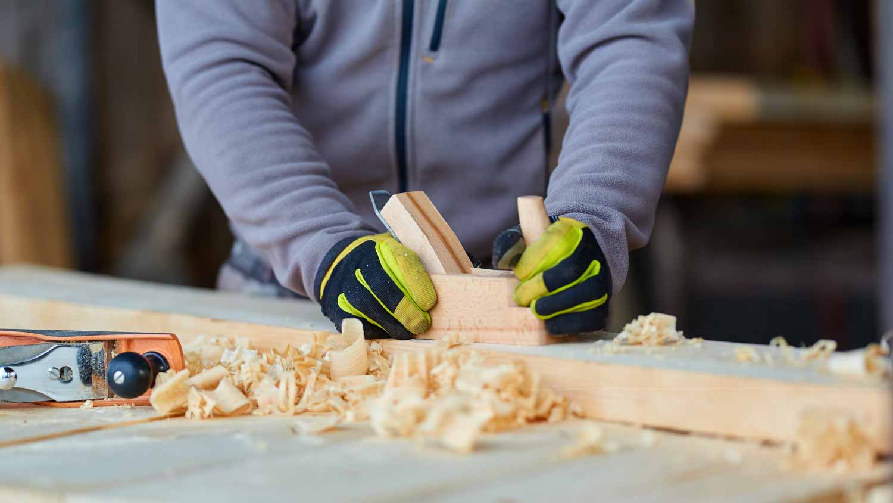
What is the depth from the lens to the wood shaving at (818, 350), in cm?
171.4
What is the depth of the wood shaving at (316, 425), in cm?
168.5
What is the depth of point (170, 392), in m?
1.747
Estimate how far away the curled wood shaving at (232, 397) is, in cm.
174.8
